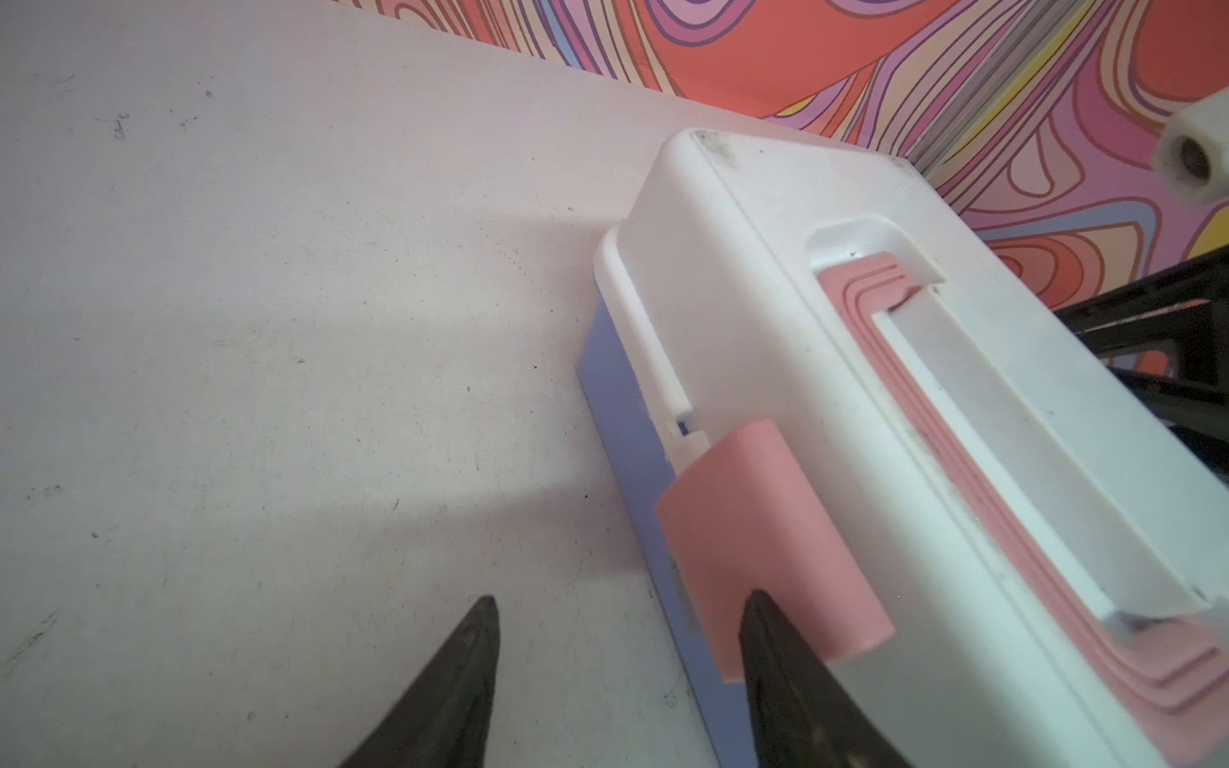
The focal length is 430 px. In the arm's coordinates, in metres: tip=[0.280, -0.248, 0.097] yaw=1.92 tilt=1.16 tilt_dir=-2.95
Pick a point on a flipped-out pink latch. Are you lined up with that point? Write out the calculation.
Flipped-out pink latch: pixel (749, 529)
Where the gripper would land if lowered straight down: (536, 671)
Gap right in the picture ≈ 0.024 m
Gap up in the picture ≈ 0.016 m
Picture right, in the arm's axes = (cos(yaw), sin(yaw)) = (cos(1.92), sin(1.92)) = (-0.342, 0.940)
Picture up, in the arm's axes = (-sin(yaw), cos(yaw)) = (-0.940, -0.342)
Move = gap right × picture right + gap up × picture up = 0.024 × (-0.342, 0.940) + 0.016 × (-0.940, -0.342) = (-0.023, 0.017) m
Target = tip + move = (0.280, -0.248) + (-0.023, 0.017) = (0.257, -0.231) m
Distance to move = √((-0.023)² + 0.017²) = 0.029 m
Lined up (within 0.02 m)? 0.029 ≥ 0.02, so no
